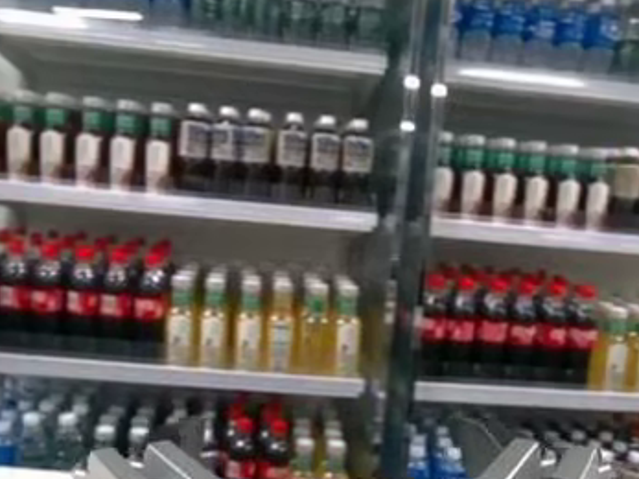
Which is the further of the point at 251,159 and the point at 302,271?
the point at 302,271

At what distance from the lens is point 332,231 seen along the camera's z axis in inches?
64.96

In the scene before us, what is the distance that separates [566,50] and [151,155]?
0.994m

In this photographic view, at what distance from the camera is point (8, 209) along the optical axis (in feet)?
5.217

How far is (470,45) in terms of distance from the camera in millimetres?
1469

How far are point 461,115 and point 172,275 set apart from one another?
0.838 metres

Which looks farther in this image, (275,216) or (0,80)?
(0,80)

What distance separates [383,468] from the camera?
4.113ft

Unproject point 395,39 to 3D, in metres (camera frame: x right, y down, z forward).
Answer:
(0.159, -0.423, 1.332)

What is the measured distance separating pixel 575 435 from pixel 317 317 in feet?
2.464

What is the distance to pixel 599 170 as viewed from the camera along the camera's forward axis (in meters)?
1.453

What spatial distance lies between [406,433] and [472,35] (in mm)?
919

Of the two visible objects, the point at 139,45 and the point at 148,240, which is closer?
the point at 139,45

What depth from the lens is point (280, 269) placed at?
1619mm

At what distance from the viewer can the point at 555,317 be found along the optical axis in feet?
4.659

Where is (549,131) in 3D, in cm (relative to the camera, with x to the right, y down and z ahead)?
(61.5, -28.6, 167.1)

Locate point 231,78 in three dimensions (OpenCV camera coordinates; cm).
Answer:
(-22.3, -39.9, 153.8)

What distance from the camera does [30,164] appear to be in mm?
1314

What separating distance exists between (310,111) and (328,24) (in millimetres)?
252

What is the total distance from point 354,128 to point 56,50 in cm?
72.4

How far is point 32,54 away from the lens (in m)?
1.473
